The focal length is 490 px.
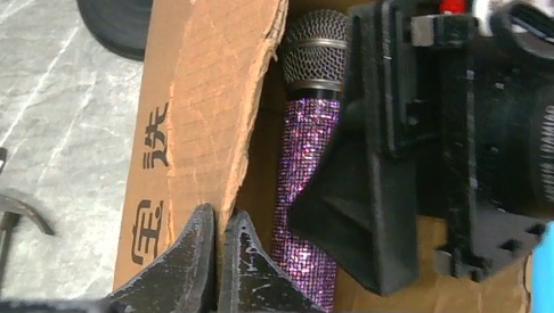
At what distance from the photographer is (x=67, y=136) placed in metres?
0.34

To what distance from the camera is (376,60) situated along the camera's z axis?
0.523ft

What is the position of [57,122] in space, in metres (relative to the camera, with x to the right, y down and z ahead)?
(-0.156, -0.024, 0.340)

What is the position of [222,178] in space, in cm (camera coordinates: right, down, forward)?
(-1.5, 0.6, 13.5)

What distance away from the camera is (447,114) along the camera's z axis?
163 mm

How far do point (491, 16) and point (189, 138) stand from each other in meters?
0.11

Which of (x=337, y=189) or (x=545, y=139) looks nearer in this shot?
(x=545, y=139)

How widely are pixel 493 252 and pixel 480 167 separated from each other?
34mm

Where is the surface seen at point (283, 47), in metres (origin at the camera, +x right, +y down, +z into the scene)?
(0.003, -0.065, 0.294)

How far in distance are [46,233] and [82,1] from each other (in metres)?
0.17

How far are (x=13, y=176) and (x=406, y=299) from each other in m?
0.27

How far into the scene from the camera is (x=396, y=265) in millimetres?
179

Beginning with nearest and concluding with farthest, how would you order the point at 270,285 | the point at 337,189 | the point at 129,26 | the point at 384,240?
the point at 270,285 < the point at 384,240 < the point at 337,189 < the point at 129,26

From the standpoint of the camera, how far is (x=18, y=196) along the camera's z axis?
12.85 inches

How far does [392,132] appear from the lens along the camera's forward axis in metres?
0.16

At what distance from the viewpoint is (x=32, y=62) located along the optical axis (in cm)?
34.8

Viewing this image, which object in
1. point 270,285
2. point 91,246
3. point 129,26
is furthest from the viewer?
point 129,26

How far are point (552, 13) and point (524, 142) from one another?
5.9 cm

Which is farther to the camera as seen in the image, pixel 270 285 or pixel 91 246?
pixel 91 246

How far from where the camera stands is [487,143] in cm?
16.2

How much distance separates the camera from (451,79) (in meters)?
0.16

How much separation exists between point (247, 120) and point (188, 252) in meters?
0.05

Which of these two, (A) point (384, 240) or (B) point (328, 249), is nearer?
(A) point (384, 240)
